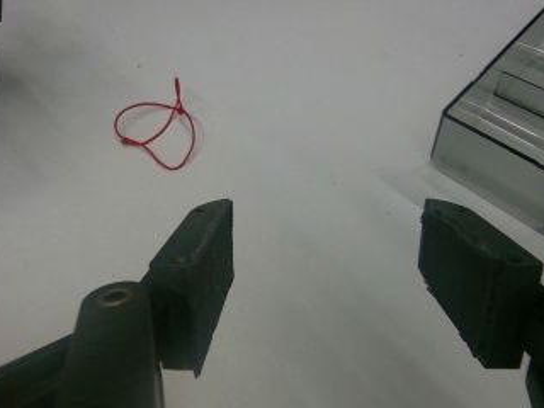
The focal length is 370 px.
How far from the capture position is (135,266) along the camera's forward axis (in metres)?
0.192

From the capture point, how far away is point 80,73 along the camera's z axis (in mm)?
281

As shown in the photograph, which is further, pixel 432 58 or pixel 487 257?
pixel 432 58

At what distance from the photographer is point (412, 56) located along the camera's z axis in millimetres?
236

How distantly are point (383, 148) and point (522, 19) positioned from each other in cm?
14.7

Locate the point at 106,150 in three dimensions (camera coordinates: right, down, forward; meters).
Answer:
(-0.103, -0.033, 0.237)

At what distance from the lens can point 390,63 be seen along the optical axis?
0.236 metres

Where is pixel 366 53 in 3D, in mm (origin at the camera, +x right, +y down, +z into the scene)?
(64, -101, 244)

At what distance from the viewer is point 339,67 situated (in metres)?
0.241

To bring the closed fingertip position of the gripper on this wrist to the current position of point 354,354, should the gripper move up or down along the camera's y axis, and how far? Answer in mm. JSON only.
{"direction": "down", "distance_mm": 57}

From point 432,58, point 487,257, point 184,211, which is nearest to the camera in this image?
point 487,257

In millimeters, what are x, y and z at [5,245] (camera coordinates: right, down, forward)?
(-146, 23, 211)

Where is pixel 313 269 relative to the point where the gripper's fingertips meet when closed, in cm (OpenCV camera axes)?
(0.4, 2.5, 6.3)

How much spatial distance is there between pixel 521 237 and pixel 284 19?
21.8cm

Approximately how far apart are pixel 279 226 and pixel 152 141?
10.3 centimetres

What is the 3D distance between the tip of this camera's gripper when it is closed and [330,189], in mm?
86

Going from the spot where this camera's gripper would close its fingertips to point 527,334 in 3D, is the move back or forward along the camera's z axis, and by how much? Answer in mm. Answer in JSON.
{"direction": "back", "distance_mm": 46}

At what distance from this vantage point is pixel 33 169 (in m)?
0.238

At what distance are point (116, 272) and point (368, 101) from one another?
0.562 ft

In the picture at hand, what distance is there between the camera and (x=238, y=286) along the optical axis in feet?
0.580

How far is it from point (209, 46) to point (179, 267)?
243 millimetres

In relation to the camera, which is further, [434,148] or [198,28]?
[198,28]

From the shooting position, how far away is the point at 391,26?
25.4 cm

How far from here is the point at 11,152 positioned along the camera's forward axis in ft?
0.817

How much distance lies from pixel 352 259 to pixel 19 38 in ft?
1.082

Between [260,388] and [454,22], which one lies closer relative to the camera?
[260,388]

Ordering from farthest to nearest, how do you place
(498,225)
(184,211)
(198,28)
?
1. (198,28)
2. (184,211)
3. (498,225)
